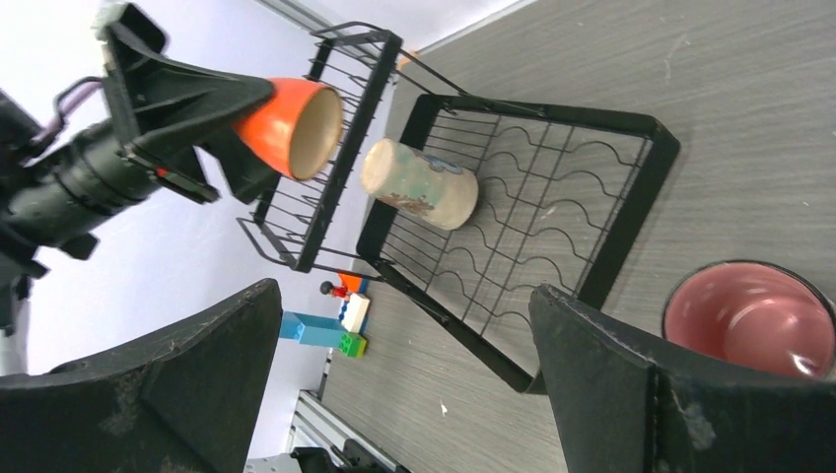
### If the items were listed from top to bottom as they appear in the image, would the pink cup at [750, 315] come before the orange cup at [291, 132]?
No.

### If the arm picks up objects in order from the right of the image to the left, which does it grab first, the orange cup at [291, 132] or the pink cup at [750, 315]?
The pink cup.

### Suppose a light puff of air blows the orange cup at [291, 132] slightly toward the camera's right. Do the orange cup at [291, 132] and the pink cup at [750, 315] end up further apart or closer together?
Closer together.

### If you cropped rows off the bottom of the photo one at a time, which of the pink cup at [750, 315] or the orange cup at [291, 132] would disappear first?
The pink cup.

